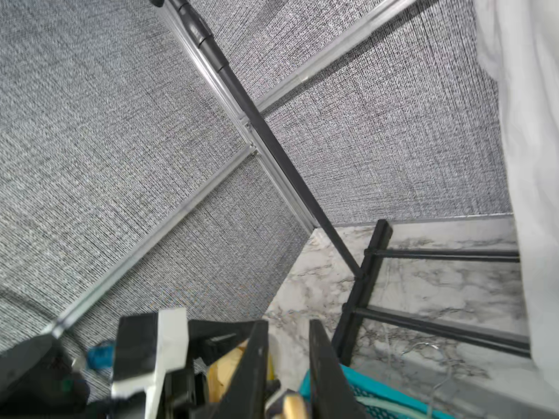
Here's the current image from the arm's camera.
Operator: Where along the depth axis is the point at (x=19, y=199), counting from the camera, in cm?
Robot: 49.2 cm.
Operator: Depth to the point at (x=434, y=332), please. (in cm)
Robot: 42.0 cm.
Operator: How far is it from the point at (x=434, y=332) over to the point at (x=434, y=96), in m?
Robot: 0.431 m.
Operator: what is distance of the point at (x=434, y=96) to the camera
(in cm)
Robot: 46.5 cm.
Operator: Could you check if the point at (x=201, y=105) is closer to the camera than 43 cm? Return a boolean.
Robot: False
